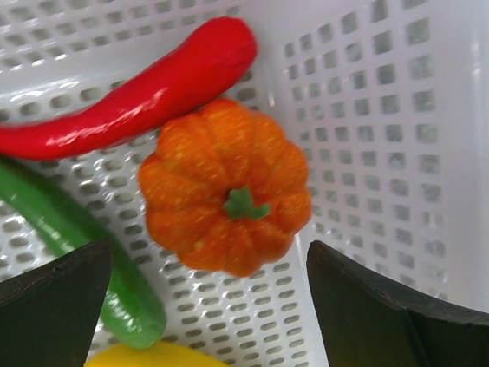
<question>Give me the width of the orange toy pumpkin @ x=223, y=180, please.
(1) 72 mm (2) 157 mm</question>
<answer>1</answer>
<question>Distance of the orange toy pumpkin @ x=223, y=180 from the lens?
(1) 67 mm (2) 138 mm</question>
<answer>2</answer>
